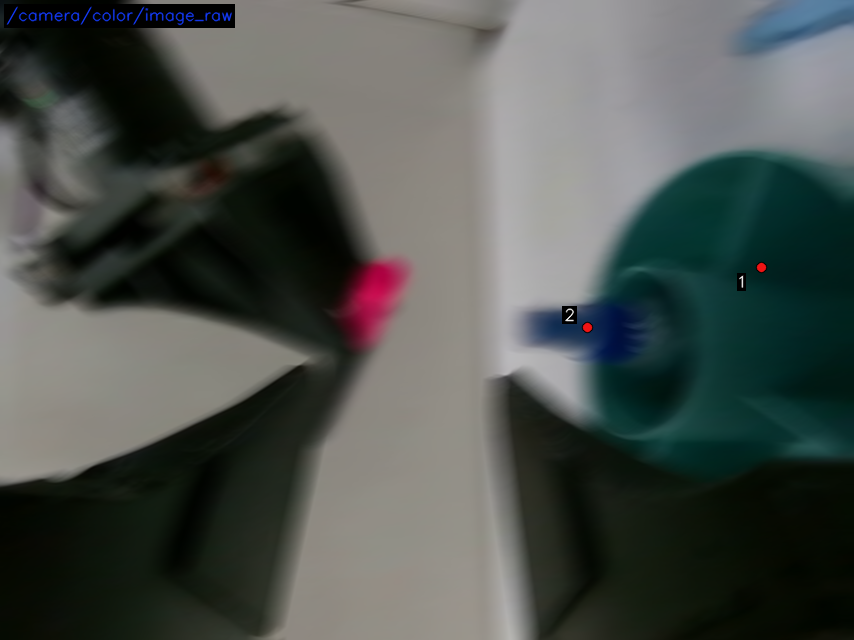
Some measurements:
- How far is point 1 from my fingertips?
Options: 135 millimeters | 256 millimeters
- 135 millimeters
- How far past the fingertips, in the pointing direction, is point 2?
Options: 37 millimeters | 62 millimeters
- 37 millimeters
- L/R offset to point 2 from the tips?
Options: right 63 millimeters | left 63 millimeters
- right 63 millimeters
